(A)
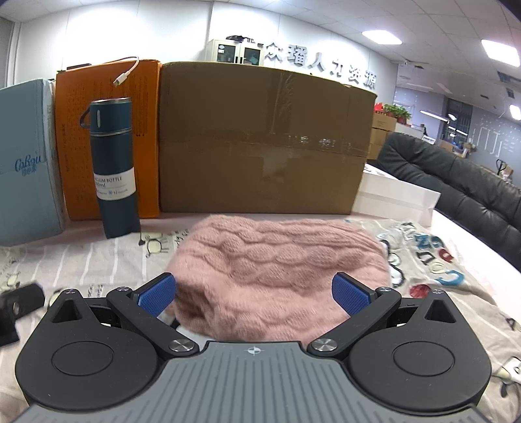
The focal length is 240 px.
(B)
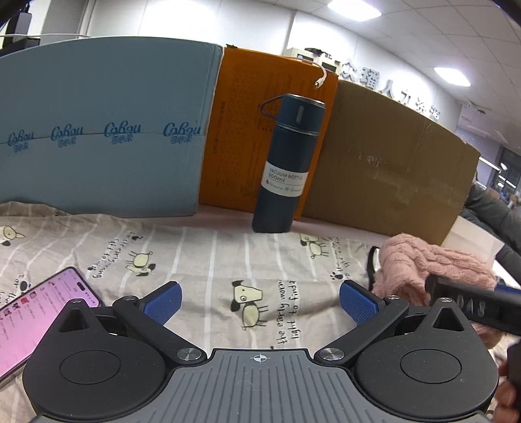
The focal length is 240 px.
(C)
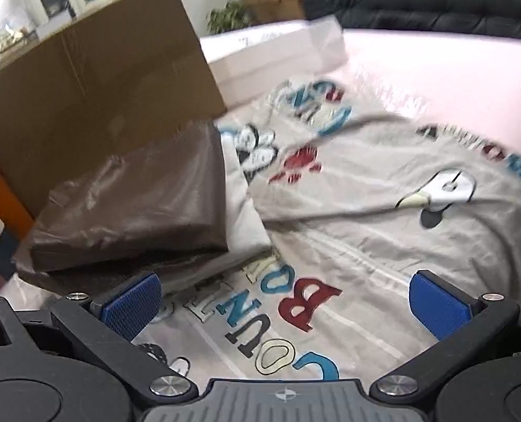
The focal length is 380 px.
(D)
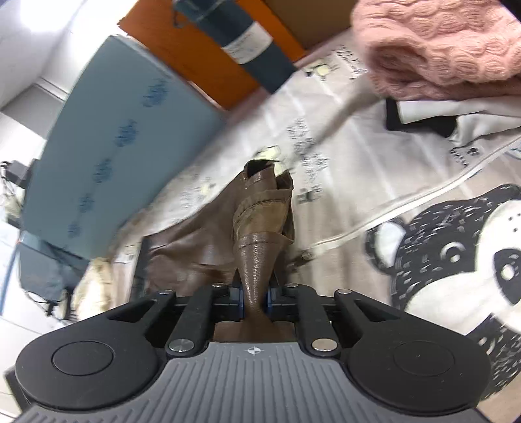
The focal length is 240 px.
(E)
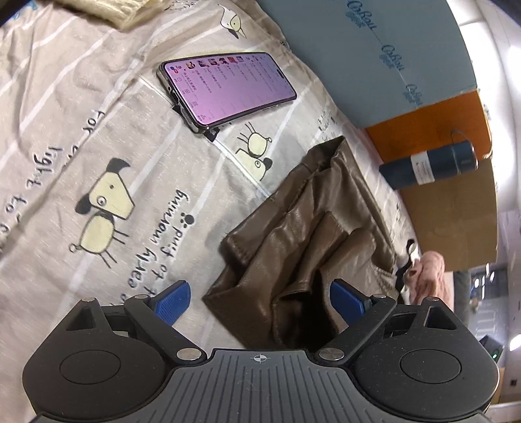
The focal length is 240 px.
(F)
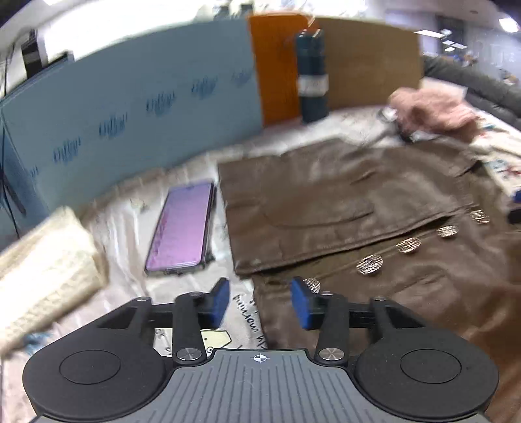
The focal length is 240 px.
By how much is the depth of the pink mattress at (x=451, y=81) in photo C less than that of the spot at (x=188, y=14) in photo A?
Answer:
2232 mm
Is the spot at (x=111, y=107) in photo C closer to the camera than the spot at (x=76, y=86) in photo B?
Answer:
nope
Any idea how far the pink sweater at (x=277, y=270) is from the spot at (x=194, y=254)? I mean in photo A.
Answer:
around 74 mm
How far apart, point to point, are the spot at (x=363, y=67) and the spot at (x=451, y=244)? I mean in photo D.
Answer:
around 244 mm
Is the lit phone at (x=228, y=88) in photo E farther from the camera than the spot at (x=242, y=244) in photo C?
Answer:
nope
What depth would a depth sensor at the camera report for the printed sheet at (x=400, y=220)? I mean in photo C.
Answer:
around 330 mm
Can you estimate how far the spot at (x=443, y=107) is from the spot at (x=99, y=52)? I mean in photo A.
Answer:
around 8170 mm
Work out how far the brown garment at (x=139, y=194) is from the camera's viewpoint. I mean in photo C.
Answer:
around 363 mm
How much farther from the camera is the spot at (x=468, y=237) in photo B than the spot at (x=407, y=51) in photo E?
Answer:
253 mm
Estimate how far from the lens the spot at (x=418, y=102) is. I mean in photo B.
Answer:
around 3804 mm
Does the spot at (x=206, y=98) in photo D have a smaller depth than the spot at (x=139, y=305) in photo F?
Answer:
nope
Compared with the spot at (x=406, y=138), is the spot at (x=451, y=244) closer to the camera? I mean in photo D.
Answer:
yep
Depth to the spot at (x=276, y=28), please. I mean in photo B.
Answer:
around 2942 mm
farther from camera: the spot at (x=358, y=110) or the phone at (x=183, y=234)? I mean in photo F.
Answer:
the spot at (x=358, y=110)
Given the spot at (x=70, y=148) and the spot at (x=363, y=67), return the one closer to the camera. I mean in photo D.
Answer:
the spot at (x=363, y=67)
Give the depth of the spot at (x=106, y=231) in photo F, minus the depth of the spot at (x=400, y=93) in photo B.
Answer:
-3377 mm
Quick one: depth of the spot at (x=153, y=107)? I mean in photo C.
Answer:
around 628 mm
